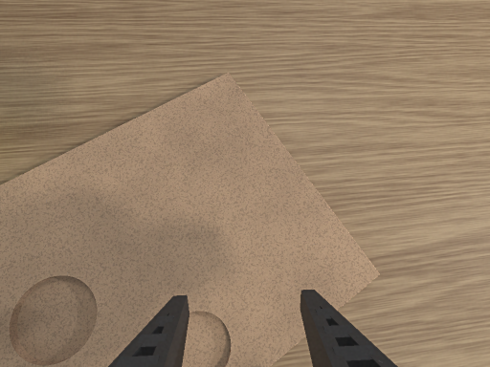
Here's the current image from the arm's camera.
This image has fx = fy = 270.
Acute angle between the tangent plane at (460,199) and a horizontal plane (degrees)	0
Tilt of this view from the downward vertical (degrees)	18
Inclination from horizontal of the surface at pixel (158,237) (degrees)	0
